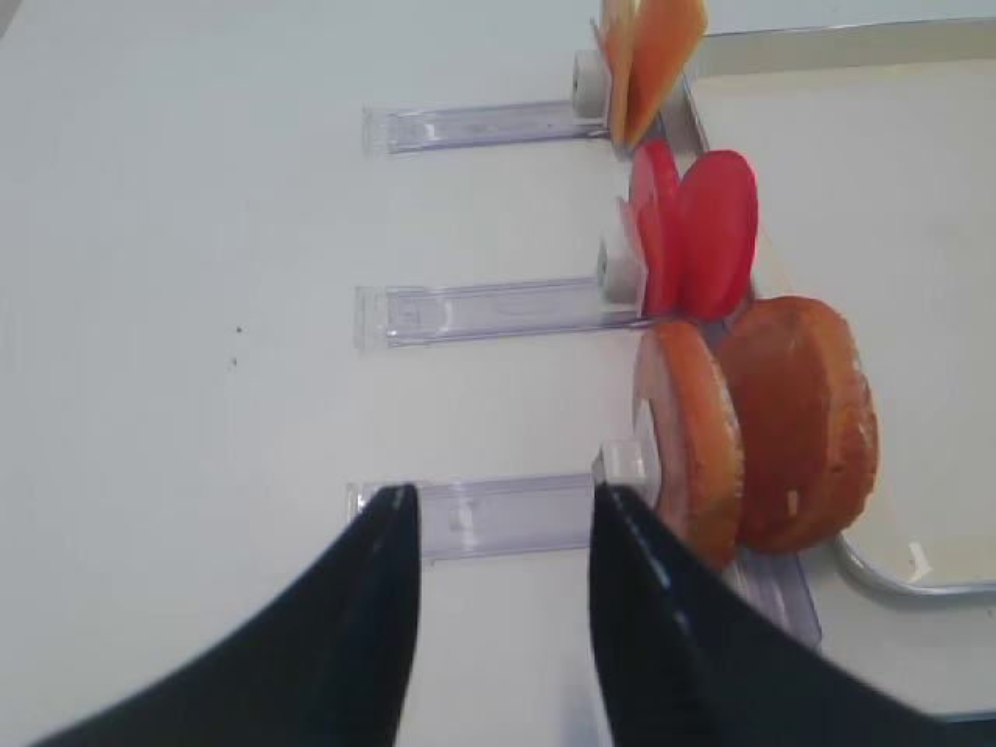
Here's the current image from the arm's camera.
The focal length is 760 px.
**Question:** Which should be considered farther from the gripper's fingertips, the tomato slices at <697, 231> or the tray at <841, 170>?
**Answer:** the tray

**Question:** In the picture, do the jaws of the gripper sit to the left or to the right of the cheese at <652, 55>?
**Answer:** left

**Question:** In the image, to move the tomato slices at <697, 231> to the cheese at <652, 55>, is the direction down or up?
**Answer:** up

